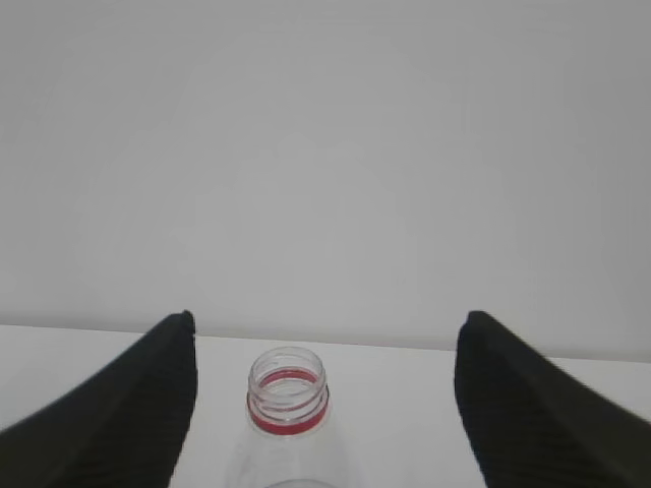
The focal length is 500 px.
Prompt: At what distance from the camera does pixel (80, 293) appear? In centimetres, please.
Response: 56.8 centimetres

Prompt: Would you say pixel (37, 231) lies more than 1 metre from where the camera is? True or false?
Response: false

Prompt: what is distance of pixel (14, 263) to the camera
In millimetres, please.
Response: 556 millimetres

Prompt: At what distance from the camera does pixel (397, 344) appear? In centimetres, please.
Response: 55.9 centimetres

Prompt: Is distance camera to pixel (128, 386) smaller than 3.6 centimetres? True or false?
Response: false

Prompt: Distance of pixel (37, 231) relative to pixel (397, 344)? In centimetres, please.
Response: 40.6 centimetres

